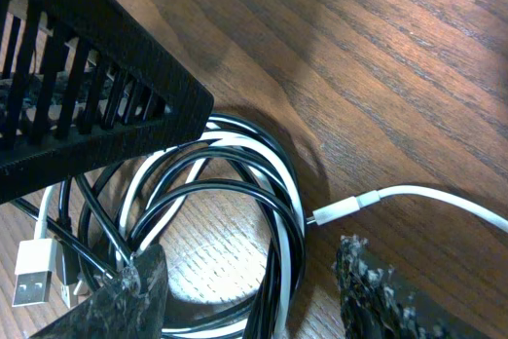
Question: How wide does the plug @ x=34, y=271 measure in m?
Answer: 0.015 m

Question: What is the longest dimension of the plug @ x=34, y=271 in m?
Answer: 0.027 m

